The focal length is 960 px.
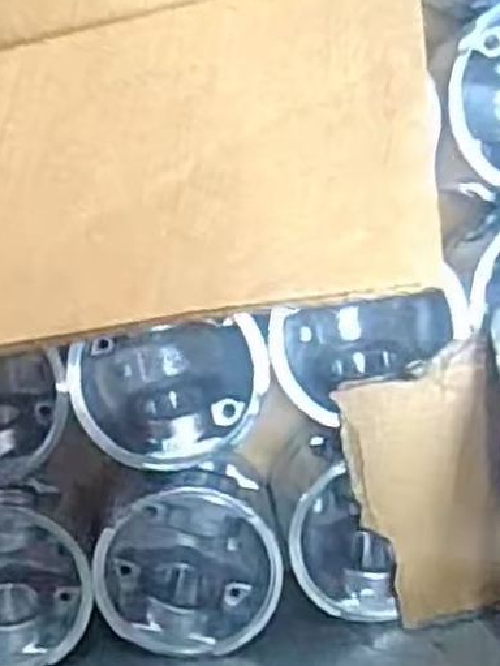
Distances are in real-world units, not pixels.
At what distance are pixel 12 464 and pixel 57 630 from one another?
4.70 inches

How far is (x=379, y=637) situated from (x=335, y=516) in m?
0.085

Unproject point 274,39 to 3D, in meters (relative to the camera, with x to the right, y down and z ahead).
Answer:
(0.010, -0.119, 0.396)

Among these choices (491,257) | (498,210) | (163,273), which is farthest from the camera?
(498,210)

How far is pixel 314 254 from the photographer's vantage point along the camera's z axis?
313mm

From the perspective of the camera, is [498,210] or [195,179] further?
[498,210]

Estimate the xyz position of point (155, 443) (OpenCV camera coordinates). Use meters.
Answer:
(-0.056, 0.066, 0.564)

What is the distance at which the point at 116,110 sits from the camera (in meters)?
0.398

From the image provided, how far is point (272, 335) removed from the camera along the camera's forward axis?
21.84 inches

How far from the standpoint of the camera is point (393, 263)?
0.300 m

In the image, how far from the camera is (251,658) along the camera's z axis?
58.8 cm

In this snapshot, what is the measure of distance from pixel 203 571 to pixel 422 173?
0.381 meters

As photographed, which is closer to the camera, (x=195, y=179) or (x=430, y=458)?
(x=195, y=179)

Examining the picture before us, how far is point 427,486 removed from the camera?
57.2cm

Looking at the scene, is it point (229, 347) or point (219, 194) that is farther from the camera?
point (229, 347)

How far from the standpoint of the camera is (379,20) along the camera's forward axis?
1.265 ft

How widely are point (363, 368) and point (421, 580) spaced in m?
0.135

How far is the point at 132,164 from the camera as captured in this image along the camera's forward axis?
0.373 m

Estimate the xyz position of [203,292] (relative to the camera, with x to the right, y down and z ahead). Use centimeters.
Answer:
(-1.5, -1.3, 31.5)

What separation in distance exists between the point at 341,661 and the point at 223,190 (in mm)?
336

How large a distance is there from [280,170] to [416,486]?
284mm

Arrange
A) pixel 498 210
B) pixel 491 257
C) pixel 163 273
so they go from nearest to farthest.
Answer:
pixel 163 273
pixel 491 257
pixel 498 210

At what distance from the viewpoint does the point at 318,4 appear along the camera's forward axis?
40.6 cm
